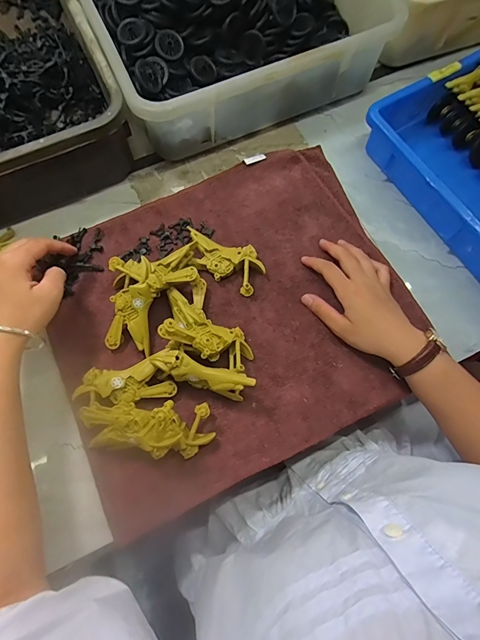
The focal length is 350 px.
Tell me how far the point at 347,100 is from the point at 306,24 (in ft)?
0.363

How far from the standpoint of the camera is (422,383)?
1.157 feet

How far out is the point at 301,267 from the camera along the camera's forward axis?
0.422 m

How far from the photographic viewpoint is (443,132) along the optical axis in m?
0.470

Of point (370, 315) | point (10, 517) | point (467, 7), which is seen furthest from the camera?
point (467, 7)

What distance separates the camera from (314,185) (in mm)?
455

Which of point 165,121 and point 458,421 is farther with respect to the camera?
point 165,121

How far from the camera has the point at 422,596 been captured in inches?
7.16

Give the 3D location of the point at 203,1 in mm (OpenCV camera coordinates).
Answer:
(-45, -395, 437)

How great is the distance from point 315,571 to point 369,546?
3.7 centimetres

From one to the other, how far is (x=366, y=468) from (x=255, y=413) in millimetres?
118

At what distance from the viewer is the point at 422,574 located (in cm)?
19.3

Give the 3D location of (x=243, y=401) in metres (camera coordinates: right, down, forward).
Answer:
(0.003, 0.087, 0.377)

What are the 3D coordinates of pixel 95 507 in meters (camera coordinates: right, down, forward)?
(-0.143, 0.185, 0.349)

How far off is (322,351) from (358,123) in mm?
328

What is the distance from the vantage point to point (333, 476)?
36.5 centimetres

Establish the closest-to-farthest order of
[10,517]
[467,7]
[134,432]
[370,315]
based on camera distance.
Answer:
[10,517] < [134,432] < [370,315] < [467,7]

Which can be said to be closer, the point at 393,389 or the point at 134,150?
the point at 393,389

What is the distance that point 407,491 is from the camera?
0.819ft

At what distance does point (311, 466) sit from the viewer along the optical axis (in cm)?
40.8

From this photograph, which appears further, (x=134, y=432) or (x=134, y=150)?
(x=134, y=150)

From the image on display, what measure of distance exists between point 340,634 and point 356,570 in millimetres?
39

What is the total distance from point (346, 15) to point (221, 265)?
40.1 centimetres
